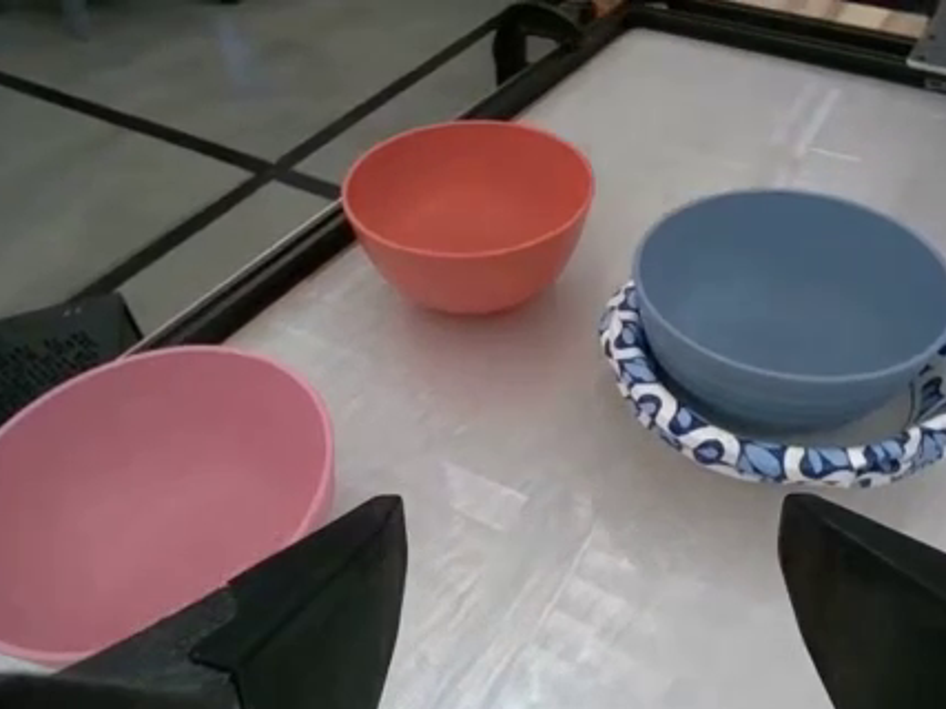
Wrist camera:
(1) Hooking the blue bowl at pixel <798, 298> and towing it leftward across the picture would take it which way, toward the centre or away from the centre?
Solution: Toward the centre.
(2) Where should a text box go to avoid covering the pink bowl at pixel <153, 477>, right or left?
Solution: Right.
